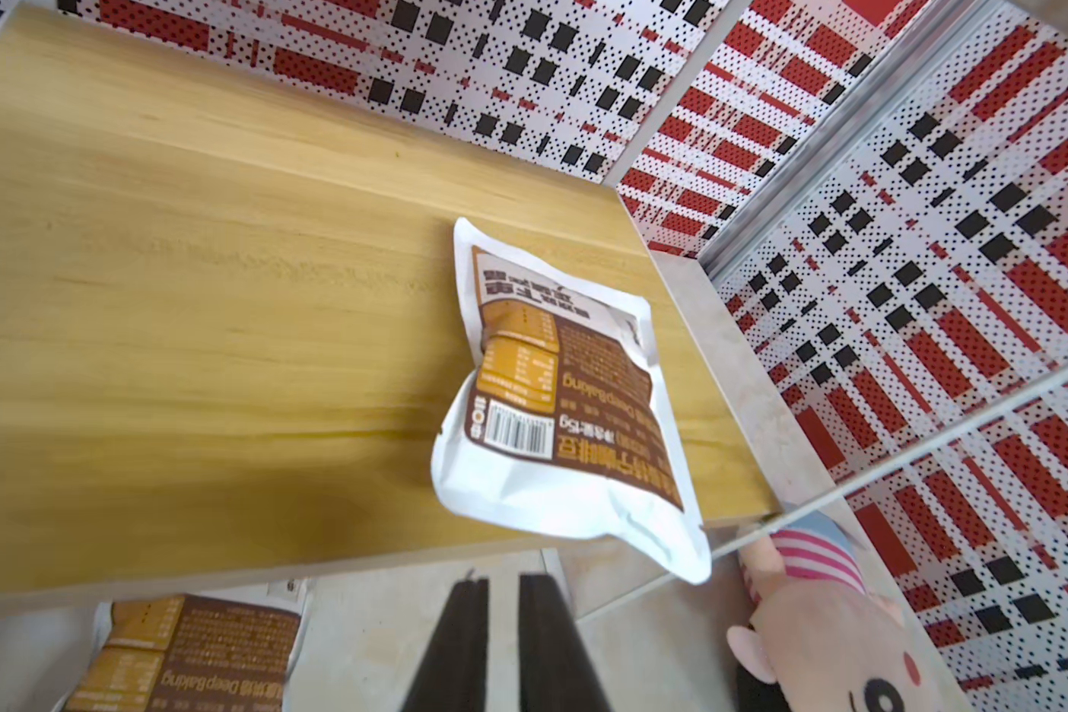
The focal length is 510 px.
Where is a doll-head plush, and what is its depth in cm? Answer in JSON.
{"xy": [840, 709], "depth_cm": 27.7}
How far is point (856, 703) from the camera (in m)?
0.28
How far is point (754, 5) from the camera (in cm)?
49.1
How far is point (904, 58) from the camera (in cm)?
55.2
